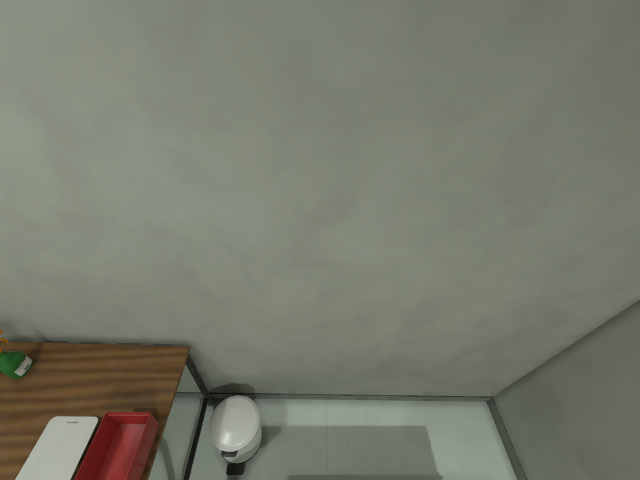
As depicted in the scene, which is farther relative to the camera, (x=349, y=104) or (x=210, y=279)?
(x=210, y=279)

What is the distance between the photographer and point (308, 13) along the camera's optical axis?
1.629 ft

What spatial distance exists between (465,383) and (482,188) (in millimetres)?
1501

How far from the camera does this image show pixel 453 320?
1.226 meters

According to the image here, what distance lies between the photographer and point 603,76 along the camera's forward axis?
22.60 inches

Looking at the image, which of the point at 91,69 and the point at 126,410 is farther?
the point at 126,410

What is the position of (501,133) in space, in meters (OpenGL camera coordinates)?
(0.419, 0.246, -0.653)

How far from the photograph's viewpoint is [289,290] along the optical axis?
1056mm

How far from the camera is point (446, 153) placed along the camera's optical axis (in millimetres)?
685

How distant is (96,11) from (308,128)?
0.416 metres

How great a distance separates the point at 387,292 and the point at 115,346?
1.226m

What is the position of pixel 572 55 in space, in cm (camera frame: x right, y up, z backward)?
(48.9, 35.7, -54.8)

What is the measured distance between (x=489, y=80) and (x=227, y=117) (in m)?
0.551

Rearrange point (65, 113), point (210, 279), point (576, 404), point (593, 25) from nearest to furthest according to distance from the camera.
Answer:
point (593, 25), point (65, 113), point (210, 279), point (576, 404)

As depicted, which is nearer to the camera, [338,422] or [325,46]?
[325,46]

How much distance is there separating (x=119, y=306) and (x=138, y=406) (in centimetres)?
40.2

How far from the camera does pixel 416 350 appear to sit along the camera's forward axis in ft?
4.664

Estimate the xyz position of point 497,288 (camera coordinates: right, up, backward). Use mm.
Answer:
(671, -183, -1070)

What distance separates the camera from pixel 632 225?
85.8 cm

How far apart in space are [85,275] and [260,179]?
75.6 centimetres

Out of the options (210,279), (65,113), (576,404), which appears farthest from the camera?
(576,404)

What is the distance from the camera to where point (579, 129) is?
0.649 m

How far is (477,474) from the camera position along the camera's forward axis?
1.673 metres
